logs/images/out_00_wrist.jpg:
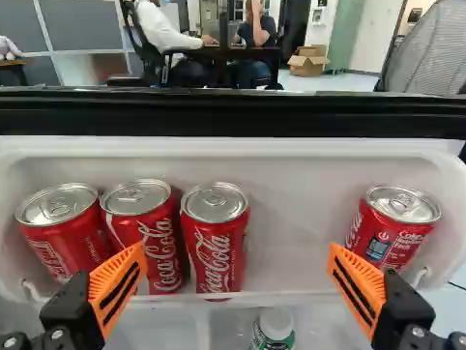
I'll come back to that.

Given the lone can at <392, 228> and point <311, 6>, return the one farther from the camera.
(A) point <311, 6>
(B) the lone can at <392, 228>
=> (A) point <311, 6>
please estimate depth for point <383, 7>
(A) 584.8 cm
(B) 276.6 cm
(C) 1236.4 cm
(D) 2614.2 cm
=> (A) 584.8 cm
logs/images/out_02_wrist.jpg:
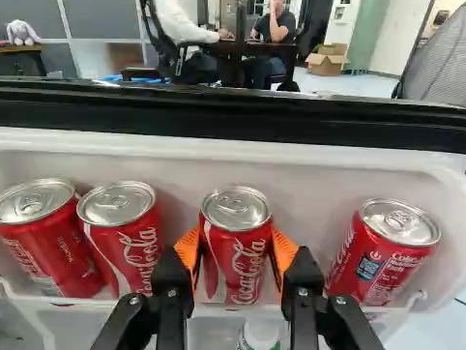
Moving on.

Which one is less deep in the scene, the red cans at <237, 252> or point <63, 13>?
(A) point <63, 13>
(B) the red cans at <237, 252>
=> (B) the red cans at <237, 252>
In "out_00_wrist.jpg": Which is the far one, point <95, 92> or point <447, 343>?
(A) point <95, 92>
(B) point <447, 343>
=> (A) point <95, 92>
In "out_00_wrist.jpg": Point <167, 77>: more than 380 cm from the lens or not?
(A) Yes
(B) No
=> (B) No
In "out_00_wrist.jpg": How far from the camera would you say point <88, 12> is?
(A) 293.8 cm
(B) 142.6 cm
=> (A) 293.8 cm
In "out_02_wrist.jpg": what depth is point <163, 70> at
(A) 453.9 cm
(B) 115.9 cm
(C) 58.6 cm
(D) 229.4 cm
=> (D) 229.4 cm
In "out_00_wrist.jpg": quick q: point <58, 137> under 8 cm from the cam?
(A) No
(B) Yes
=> (A) No
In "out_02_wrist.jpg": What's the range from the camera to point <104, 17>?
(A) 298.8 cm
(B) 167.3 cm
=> (A) 298.8 cm
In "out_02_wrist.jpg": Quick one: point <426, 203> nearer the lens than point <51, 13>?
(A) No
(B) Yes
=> (B) Yes
